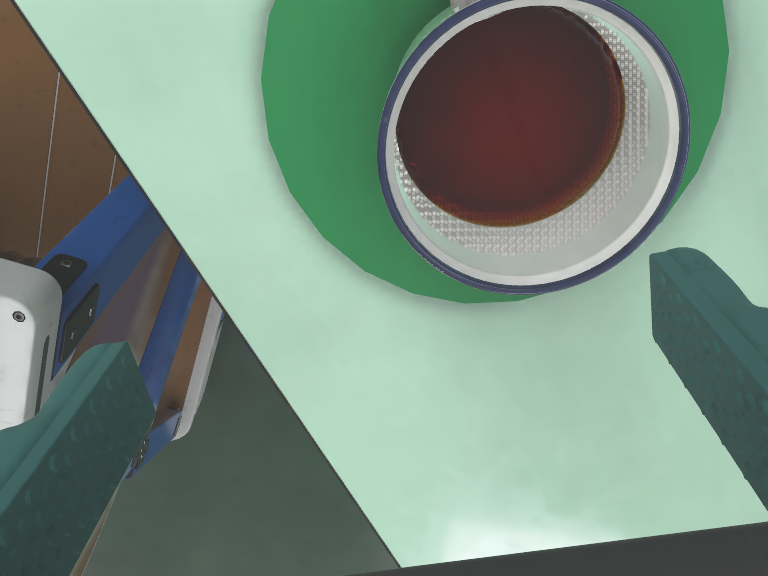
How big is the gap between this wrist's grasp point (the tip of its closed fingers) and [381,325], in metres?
0.179

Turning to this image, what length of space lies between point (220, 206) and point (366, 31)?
3.83 inches

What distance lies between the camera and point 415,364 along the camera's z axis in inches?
13.43

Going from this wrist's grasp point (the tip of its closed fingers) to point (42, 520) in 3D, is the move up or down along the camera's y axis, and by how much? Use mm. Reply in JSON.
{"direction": "down", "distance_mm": 27}

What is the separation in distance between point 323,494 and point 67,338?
46.29 inches

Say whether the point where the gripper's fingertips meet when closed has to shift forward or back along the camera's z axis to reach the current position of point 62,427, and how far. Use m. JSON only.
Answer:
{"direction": "back", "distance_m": 0.027}

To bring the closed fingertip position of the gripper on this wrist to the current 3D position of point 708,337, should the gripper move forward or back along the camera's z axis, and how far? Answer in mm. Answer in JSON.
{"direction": "back", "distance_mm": 37}

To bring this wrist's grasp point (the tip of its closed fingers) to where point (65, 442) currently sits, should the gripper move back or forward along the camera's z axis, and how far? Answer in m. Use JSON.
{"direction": "back", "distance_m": 0.028}

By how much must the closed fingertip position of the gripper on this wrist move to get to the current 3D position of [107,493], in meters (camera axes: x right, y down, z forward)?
(-0.054, 0.029, -0.017)

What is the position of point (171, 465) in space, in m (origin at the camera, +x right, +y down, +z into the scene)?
(-0.429, 0.358, 1.424)

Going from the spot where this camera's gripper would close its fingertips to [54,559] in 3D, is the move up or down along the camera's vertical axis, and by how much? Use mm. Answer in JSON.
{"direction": "down", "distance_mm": 34}

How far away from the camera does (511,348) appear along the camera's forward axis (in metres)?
0.336

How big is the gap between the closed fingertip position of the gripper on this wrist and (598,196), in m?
0.125

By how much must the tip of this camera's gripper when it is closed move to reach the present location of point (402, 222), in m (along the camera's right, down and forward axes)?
(0.005, -0.030, 0.058)

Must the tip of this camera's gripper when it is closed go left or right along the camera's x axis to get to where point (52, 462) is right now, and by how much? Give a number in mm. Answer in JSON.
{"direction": "left", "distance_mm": 57}

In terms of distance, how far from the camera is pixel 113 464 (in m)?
0.139

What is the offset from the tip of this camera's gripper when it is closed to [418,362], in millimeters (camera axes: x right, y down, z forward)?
(16, 25, 188)

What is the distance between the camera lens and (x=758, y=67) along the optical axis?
27.4 centimetres

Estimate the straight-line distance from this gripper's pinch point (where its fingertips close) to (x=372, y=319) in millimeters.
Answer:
177

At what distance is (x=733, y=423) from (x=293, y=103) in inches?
8.28
